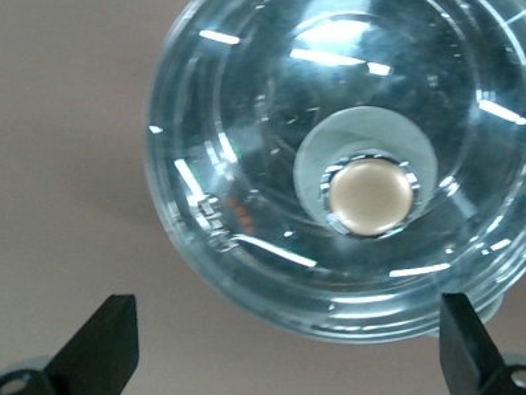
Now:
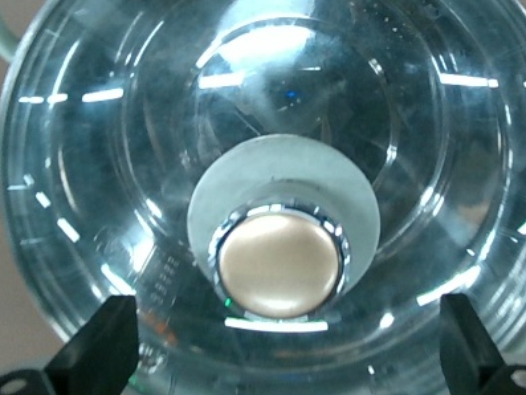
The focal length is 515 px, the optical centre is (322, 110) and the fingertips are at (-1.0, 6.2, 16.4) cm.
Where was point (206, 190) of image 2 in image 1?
[322, 133]
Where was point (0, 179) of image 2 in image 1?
[155, 82]
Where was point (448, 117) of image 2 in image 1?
[474, 134]
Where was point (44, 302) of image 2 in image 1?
[159, 188]
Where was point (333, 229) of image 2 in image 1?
[413, 184]
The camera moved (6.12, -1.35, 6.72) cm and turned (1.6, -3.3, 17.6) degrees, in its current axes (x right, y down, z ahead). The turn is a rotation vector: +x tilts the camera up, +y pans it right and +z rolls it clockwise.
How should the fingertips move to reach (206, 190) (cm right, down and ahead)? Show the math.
In image 1: (322, 133)
Lens distortion: small
Corrected for the turn = (322, 133) rotated by (-1.6, 3.3, -17.6) degrees = (360, 142)
Shift in x = 360 - 206 = 154 px
Pixels from centre = 360 - 322 = 38 px
Depth = (focal length * move right - pixels from centre * move ahead) / shift = (515 * 6.12 - 38 * 6.72) / 154 = (3151.8 - 255.36) / 154 = 2896.44 / 154 = 18.8 cm
Right of the camera = (x - centre x) * depth / focal length = (206 - 322) * 18.8 / 515 = -4.2 cm
Down from the camera = (y - centre y) * depth / focal length = (190 - 110) * 18.8 / 515 = 2.9 cm
Offset = (right, down, depth) - fingertips = (-4.2, 2.9, 18.8) - (-1.0, 6.2, 16.4) = (-3.2, -3.3, 2.4) cm
Would the fingertips close on that exact spot? no
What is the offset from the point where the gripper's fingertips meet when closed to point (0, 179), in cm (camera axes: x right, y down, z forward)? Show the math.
In image 1: (155, 82)
Lens distortion: small
Corrected for the turn = (155, 82) rotated by (-1.6, 3.3, -17.6) degrees = (188, 143)
Shift in x = 188 - 0 = 188 px
Pixels from centre = 188 - 322 = -134 px
Depth = (focal length * move right - pixels from centre * move ahead) / shift = (515 * 6.12 - (-134) * 6.72) / 188 = (3151.8 - (-900.48)) / 188 = 4052.28 / 188 = 21.6 cm
Right of the camera ≈ -13.7 cm
Down from the camera ≈ 2.9 cm
Offset = (right, down, depth) - fingertips = (-13.7, 2.9, 21.6) - (-1.0, 6.2, 16.4) = (-12.7, -3.3, 5.2) cm
Would the fingertips close on that exact spot? no
